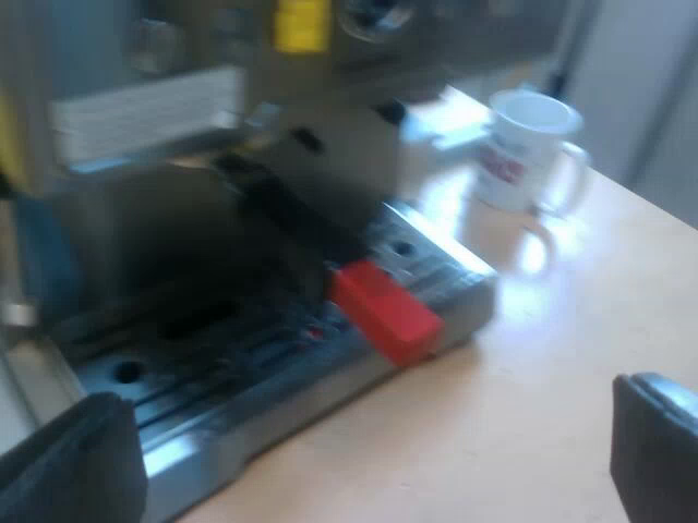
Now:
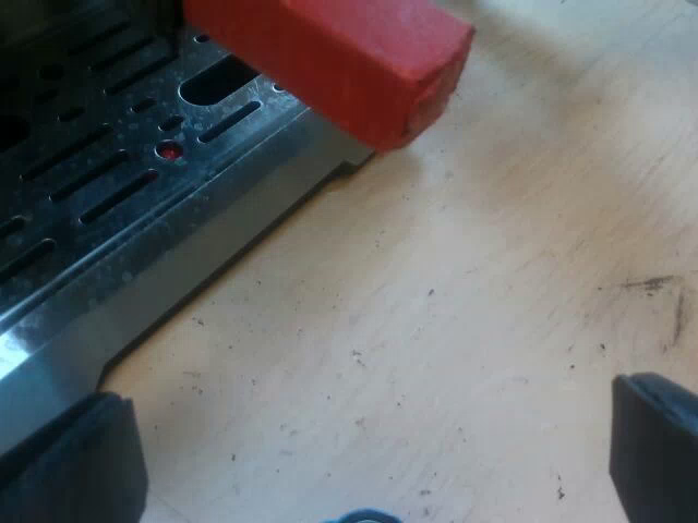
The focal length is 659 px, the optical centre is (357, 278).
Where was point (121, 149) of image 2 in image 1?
[287, 327]
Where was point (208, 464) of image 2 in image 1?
out of view
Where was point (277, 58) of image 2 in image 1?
[358, 322]
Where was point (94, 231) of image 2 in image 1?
[262, 374]
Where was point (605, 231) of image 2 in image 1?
hidden
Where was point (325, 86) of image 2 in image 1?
[374, 336]
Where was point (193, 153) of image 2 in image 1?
[329, 335]
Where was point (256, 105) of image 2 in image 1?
hidden
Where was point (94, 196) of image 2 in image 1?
[266, 353]
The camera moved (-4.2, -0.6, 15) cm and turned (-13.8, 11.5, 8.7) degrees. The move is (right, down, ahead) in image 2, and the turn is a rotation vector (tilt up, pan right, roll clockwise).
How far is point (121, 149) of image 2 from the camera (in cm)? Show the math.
In image 1: (287, 327)
Lens distortion: small
Corrected for the turn = (287, 327) rotated by (13.8, -11.5, -8.7) degrees = (143, 187)
Shift in y = 187 - 149 = 38 px
Pixels from centre = 187 - 278 = -91 px
Depth = (focal length · move down - pixels from centre · move ahead) / shift = (659 · (-0.6) - (-91) · 15) / 38 = (-395.4 - (-1365)) / 38 = 969.6 / 38 = 25.5 cm
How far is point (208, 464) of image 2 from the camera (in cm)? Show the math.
In image 1: out of view, so can't triangulate
Estimated depth ≈ 24.9 cm
